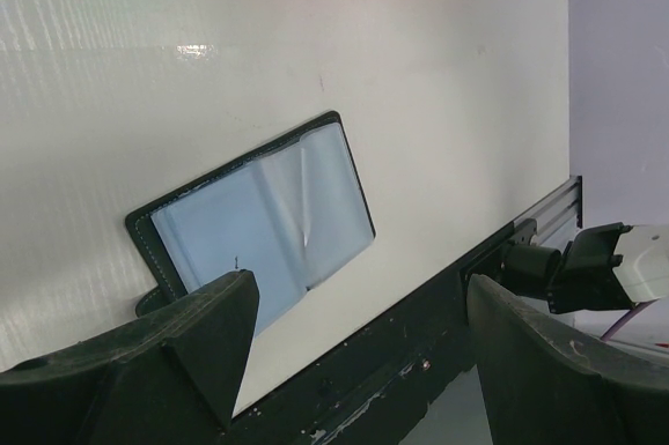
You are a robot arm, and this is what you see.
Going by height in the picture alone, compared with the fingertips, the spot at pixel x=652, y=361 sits lower.
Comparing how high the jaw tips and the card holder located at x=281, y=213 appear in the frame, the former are lower.
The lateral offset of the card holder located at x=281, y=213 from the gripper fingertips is 55 millimeters to the left.
